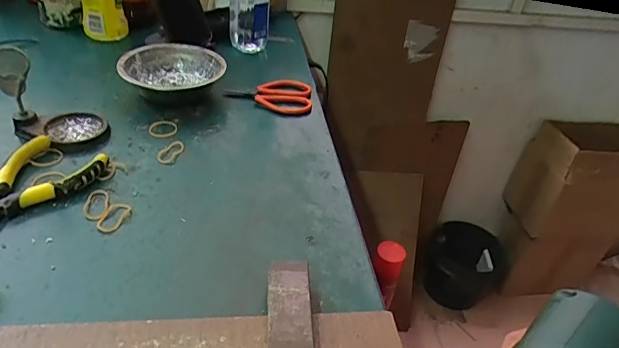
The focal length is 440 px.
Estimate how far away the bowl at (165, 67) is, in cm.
57.0
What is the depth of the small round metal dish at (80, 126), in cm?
48.7
